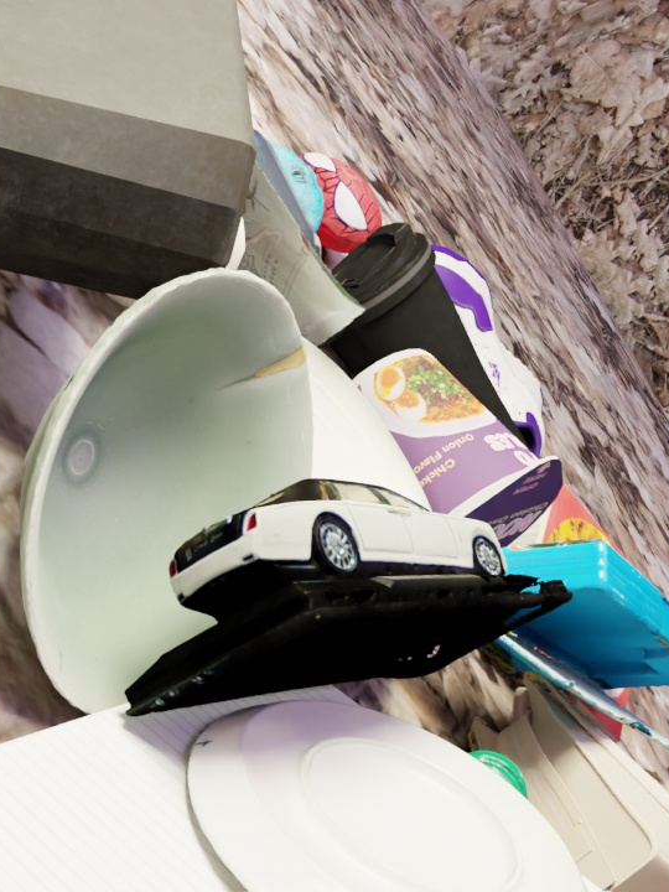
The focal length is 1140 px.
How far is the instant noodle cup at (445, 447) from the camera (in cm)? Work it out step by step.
Edges: (360, 373), (539, 520)
Actual size: about 14.8 cm
Size in pixels = sqrt((539 - 360)^2 + (520 - 373)^2) = 232 px
Depth = focal length * actual size / size in pixels = 1140 * 14.8 / 232 = 72.7 cm
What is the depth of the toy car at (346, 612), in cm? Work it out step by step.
Edges: (151, 665), (560, 606)
Actual size: about 16.5 cm
Size in pixels = sqrt((560 - 151)^2 + (665 - 606)^2) = 413 px
Depth = focal length * actual size / size in pixels = 1140 * 16.5 / 413 = 45.5 cm
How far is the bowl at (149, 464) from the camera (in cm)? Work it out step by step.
Edges: (281, 295), (39, 660)
Actual size: about 16.7 cm
Size in pixels = sqrt((281 - 39)^2 + (660 - 295)^2) = 438 px
Depth = focal length * actual size / size in pixels = 1140 * 16.7 / 438 = 43.5 cm
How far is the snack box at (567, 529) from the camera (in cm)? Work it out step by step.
Edges: (523, 533), (620, 740)
Actual size: about 16.8 cm
Size in pixels = sqrt((620 - 523)^2 + (740 - 533)^2) = 229 px
Depth = focal length * actual size / size in pixels = 1140 * 16.8 / 229 = 83.6 cm
